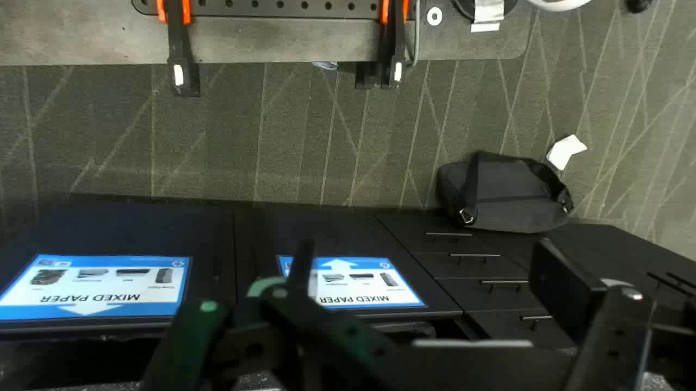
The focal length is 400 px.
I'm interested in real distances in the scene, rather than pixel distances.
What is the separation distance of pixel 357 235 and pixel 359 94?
0.464 meters

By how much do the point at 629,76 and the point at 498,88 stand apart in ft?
1.852

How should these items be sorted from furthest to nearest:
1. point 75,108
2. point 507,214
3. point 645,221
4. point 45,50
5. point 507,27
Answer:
point 645,221
point 507,214
point 75,108
point 507,27
point 45,50

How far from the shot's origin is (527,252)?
119.9cm

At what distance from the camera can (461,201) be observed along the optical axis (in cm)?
131.6

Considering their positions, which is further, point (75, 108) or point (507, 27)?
point (75, 108)

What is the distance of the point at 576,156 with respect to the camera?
1581mm

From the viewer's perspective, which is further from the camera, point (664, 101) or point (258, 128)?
point (664, 101)

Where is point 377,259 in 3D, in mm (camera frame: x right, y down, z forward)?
(70, 156, 1001)

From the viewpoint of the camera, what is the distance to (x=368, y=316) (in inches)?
29.93

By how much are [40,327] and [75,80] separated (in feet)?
2.430

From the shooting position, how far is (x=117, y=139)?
3.747ft

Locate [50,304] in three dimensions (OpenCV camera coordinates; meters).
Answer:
(-0.492, 0.175, 0.655)

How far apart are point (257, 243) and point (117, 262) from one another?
30.2cm

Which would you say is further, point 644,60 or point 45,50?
point 644,60

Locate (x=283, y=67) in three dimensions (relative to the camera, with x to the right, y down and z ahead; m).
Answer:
(-0.200, -0.392, 1.195)

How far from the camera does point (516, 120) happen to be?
4.800 ft

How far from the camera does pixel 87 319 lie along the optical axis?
635mm

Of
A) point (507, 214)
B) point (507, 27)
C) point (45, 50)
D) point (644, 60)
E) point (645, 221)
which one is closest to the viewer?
point (45, 50)

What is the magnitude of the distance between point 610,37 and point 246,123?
133.7 cm

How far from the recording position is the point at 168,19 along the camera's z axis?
14.78 inches

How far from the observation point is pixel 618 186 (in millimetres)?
1678

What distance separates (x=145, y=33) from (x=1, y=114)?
38.53 inches
